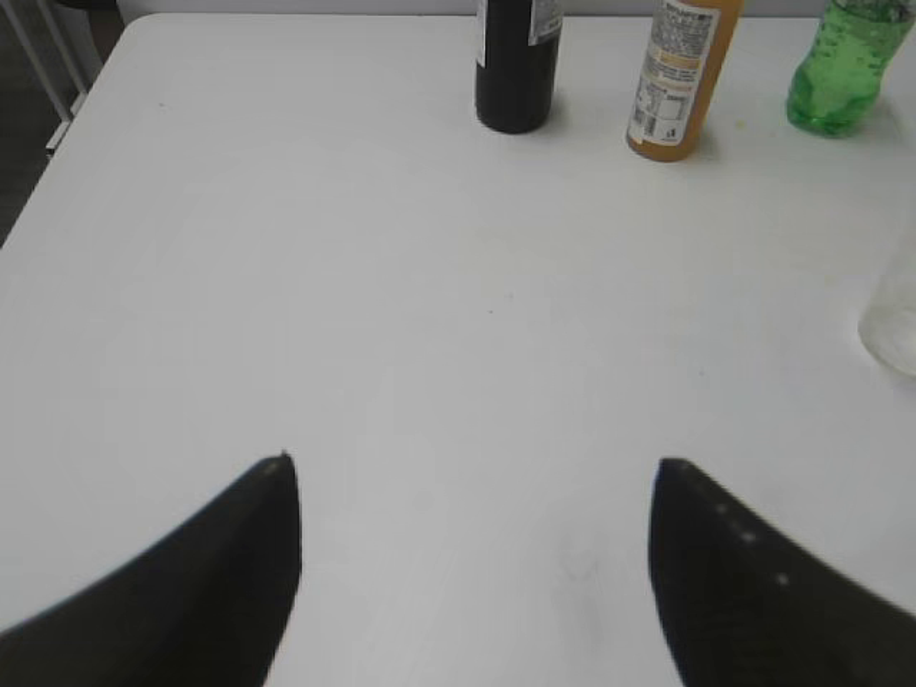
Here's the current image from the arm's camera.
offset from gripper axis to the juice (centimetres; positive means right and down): [+14.2, -6.4]
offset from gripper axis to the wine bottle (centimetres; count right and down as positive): [+3.5, -7.2]
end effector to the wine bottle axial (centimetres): 43.7
